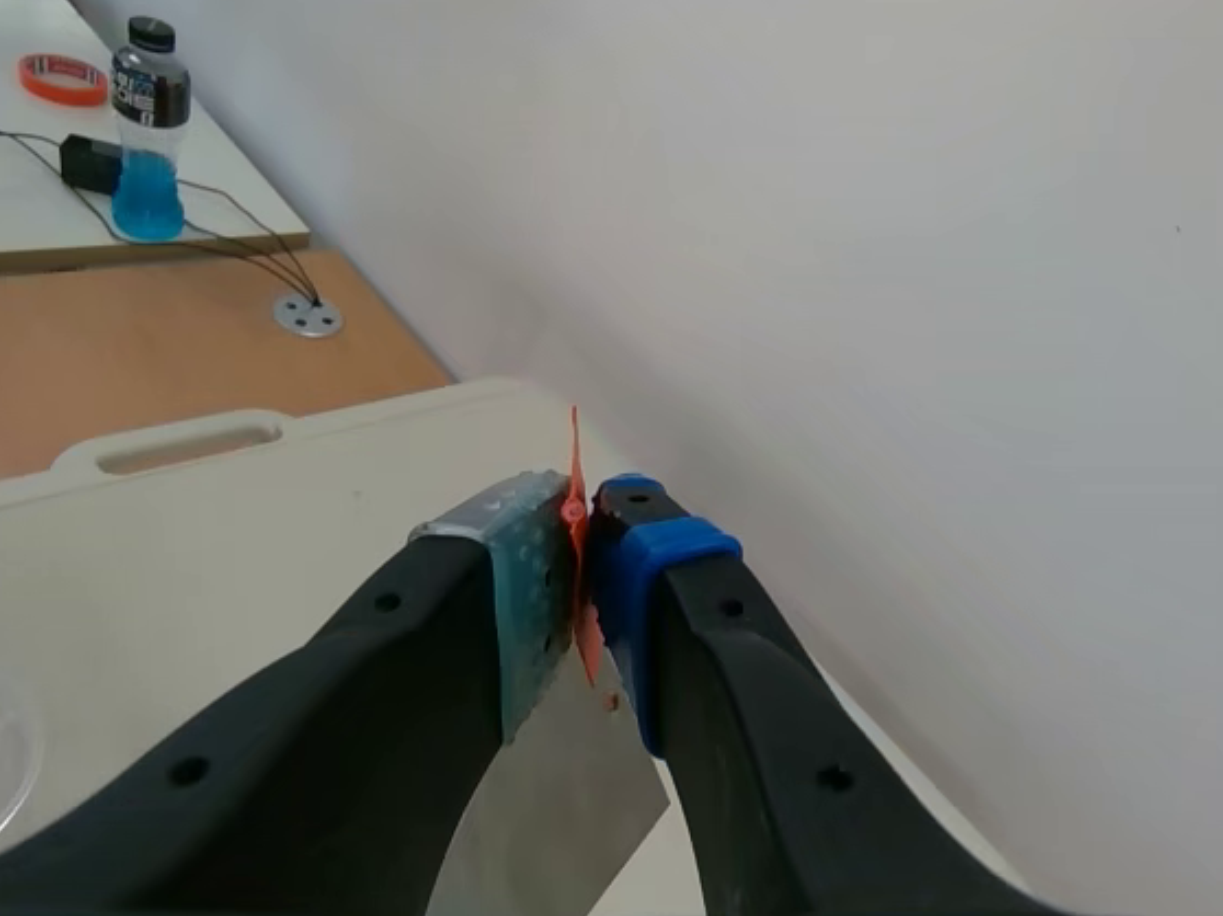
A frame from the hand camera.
Suppose the planner flips the frame vertically. Which side, left or right, holds the blue liquid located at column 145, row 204?
Left
After a horizontal flip of this frame, like a selfie preview, where would the handle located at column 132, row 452 appear: left or right?
Right
For an observer way out past the blue liquid and the handle, facing the camera, which would be the foreground object, the handle or the blue liquid?
The blue liquid
Is the bottle located at column 152, row 79's pixel x-coordinate greater than half the image width?
No
